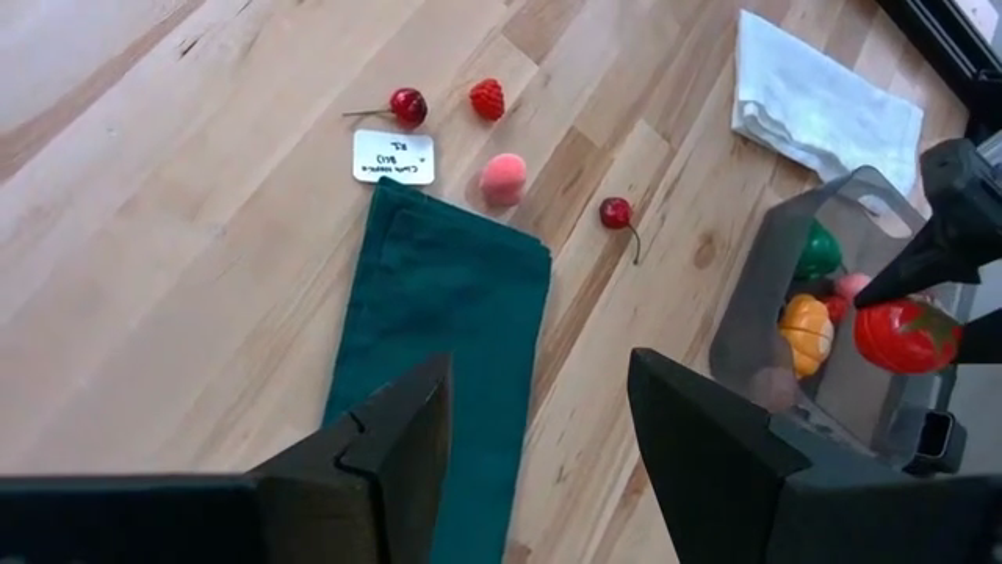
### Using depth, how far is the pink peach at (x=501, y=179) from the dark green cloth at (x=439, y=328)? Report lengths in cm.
approx 10 cm

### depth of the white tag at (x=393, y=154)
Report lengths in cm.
The depth is 32 cm.

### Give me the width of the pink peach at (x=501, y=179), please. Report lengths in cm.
My estimate is 3 cm.

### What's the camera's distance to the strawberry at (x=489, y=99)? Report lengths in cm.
34 cm.

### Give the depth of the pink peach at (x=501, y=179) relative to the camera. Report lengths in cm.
Its depth is about 33 cm.

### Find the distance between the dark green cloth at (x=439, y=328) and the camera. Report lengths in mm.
Close to 315 mm.

